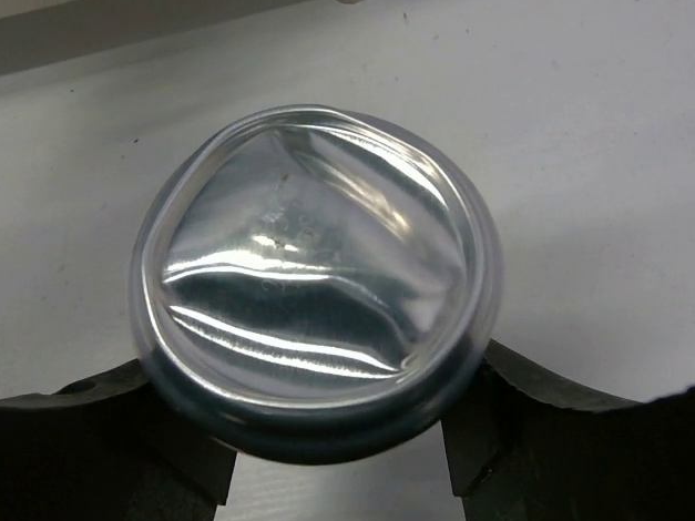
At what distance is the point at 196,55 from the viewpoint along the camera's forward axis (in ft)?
1.000

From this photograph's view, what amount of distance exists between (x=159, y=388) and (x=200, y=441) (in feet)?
0.076

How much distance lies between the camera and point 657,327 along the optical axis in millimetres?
187

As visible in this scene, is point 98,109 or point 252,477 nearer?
point 252,477

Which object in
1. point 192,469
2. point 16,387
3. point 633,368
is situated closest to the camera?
point 192,469

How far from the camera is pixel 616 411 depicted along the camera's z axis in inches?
1.63

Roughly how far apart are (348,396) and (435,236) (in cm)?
5.3

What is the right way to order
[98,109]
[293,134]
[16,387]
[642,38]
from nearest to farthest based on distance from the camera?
[293,134], [16,387], [642,38], [98,109]

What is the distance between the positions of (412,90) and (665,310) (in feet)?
0.585

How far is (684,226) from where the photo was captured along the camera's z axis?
0.203 metres

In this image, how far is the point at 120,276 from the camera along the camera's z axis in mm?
241

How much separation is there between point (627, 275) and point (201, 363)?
0.633 feet

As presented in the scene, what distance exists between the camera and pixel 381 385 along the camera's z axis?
0.299ft

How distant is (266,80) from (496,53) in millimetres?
146

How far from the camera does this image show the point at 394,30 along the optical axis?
0.286 m

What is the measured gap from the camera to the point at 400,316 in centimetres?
10.6

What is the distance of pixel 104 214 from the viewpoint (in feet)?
0.853

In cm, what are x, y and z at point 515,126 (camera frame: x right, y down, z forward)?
(9.4, -7.5, 24.1)

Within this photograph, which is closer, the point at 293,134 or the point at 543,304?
the point at 293,134

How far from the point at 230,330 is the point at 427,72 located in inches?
8.90

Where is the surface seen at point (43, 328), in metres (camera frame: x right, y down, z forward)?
(-0.162, 0.036, 0.235)

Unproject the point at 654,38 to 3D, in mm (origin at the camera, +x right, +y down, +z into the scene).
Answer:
(183, -132, 251)

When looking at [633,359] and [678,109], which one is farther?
[678,109]
